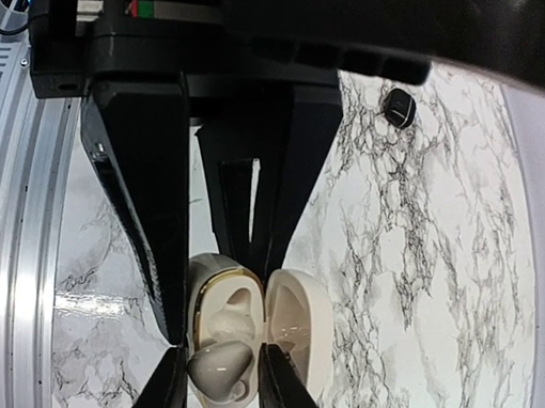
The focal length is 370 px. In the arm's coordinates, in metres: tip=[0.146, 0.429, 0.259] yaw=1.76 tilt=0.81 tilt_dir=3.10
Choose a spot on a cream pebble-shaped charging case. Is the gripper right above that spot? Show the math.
Cream pebble-shaped charging case: pixel (235, 317)
Where the gripper would land: (224, 362)
Gap right in the image ≈ 0.004 m
Gap up in the image ≈ 0.012 m
Image right, in the arm's axes = (cos(yaw), sin(yaw)) = (cos(1.76), sin(1.76)) = (-0.188, 0.982)
Image up, in the arm's axes = (-sin(yaw), cos(yaw)) = (-0.982, -0.188)
Move = gap right * image right + gap up * image up = 0.004 * (-0.188, 0.982) + 0.012 * (-0.982, -0.188) = (-0.013, 0.002) m
New position = tip + move = (0.146, 0.429) + (-0.013, 0.002) = (0.133, 0.431) m
Length of the move = sqrt((-0.013)^2 + 0.002^2) = 0.013 m
Lined up (within 0.02 m)? 0.013 < 0.02, so yes
